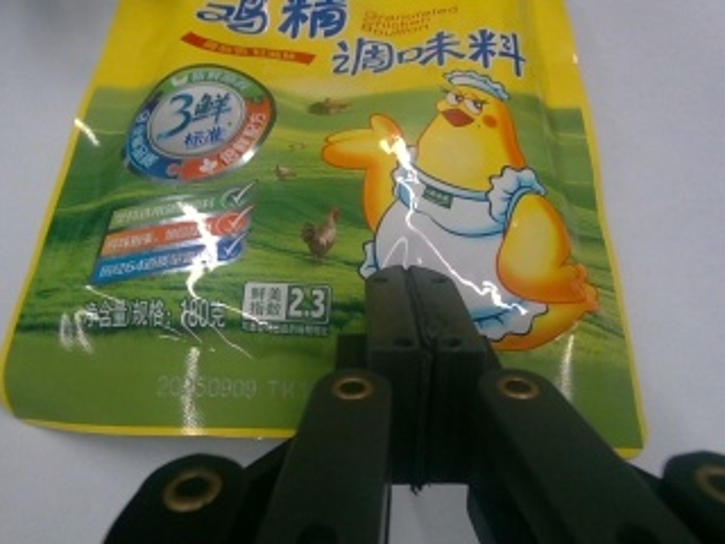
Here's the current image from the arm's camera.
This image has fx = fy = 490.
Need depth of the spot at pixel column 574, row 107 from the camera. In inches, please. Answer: The depth is 6 in.
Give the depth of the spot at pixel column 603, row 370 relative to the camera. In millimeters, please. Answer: Looks like 94 mm.
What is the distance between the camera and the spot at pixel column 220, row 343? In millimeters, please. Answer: Roughly 106 mm from the viewpoint.
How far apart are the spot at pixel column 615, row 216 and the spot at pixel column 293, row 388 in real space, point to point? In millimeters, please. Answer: Best guess: 110 mm.
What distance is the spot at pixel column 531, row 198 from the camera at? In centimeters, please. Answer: 10 cm from the camera.
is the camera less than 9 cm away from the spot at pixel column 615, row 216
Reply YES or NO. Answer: NO
